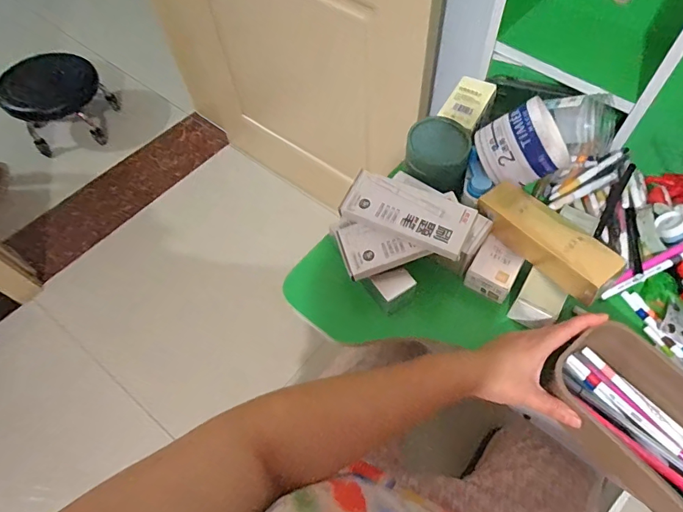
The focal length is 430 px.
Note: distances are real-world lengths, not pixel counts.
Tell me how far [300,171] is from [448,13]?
1.28 metres

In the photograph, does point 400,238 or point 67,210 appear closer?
point 400,238

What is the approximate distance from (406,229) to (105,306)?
53.07 inches

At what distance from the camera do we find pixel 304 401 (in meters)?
0.42

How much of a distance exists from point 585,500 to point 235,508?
1.532 ft

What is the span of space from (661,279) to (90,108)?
5.937 ft

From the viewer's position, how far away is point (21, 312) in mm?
1353

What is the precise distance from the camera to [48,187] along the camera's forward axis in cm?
152.5

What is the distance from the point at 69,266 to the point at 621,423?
148.0 cm

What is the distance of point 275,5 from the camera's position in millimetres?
1526

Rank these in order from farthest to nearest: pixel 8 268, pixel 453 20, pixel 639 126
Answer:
pixel 8 268 > pixel 453 20 > pixel 639 126

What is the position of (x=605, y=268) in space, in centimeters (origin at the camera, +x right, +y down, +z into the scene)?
(28.2, 1.4, 43.5)

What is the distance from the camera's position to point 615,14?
64.1cm

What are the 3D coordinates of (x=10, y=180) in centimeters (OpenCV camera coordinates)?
(-103.9, -23.8, 149.7)

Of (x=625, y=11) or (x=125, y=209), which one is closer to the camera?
(x=625, y=11)

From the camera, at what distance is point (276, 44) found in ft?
5.51

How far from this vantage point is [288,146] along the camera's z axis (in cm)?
197.8

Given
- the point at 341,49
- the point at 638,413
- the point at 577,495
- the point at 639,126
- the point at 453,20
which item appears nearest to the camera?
the point at 638,413

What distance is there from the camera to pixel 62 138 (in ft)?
5.14

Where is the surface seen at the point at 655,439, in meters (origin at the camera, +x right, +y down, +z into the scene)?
(0.325, 0.190, 0.416)

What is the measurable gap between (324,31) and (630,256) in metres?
1.55

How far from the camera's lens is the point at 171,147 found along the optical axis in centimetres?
164.8

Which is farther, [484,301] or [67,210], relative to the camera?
[67,210]
